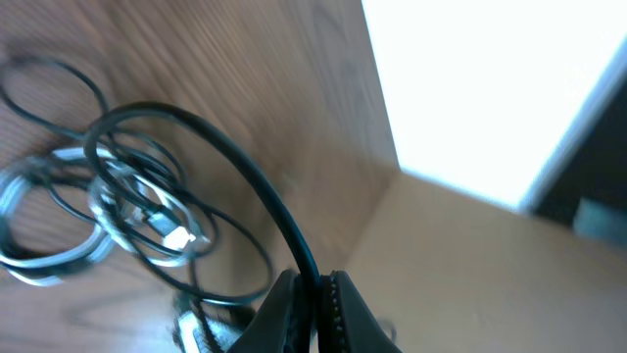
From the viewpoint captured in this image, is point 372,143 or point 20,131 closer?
point 20,131

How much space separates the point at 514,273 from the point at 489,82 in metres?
0.523

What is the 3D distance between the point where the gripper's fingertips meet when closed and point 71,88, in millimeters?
271

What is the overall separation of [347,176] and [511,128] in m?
0.348

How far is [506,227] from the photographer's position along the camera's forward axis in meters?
0.858

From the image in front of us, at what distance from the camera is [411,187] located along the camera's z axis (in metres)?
0.999

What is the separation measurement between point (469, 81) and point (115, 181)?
1.868ft

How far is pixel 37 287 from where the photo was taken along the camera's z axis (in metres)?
0.288

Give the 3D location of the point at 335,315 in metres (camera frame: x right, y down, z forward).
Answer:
(0.005, 0.032, 0.073)

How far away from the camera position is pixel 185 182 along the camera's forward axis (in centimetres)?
37.7

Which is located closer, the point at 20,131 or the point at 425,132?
the point at 20,131

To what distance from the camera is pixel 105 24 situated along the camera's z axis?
254mm

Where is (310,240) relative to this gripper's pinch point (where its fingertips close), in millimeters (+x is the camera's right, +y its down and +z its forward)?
(-12, 106, 608)

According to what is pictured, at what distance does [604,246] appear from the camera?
76.6cm

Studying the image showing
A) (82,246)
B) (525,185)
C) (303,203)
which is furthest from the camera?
(525,185)

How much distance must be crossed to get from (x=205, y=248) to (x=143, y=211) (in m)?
0.134

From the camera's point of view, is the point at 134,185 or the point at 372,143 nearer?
the point at 134,185

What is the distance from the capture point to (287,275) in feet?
0.290

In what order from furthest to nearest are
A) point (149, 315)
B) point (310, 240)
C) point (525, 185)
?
point (525, 185) → point (310, 240) → point (149, 315)

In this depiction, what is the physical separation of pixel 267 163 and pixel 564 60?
45.4cm

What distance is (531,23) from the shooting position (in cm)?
42.7

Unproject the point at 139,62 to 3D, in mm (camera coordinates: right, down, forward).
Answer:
(-160, -104, 286)

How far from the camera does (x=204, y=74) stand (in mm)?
343

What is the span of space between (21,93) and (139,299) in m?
0.263

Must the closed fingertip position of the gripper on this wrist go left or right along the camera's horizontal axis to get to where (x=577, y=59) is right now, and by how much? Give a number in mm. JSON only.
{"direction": "right", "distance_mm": 366}

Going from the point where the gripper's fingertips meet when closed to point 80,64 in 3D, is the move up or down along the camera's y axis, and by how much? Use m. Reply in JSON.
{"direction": "up", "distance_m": 0.124}

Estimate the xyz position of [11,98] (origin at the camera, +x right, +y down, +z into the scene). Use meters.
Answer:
(-0.219, -0.056, 0.227)
